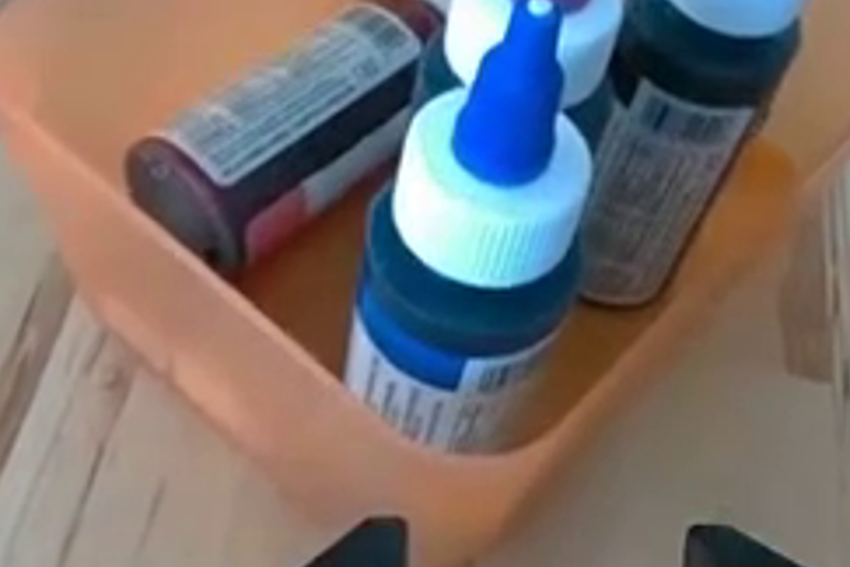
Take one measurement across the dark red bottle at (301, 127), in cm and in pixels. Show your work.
Real size ≈ 3.1 cm
Edges: (263, 68), (344, 194)
Size in pixels = √((344 - 263)² + (194 - 68)²) = 150 px
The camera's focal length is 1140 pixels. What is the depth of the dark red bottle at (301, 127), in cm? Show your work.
Depth = focal length × real size / size in pixels = 1140 × 3.1 / 150 = 23.6 cm
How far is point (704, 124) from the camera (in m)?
0.215
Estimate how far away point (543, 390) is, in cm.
25.3
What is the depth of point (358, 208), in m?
0.264
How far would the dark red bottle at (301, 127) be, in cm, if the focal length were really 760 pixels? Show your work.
Depth = focal length × real size / size in pixels = 760 × 3.1 / 150 = 15.7 cm
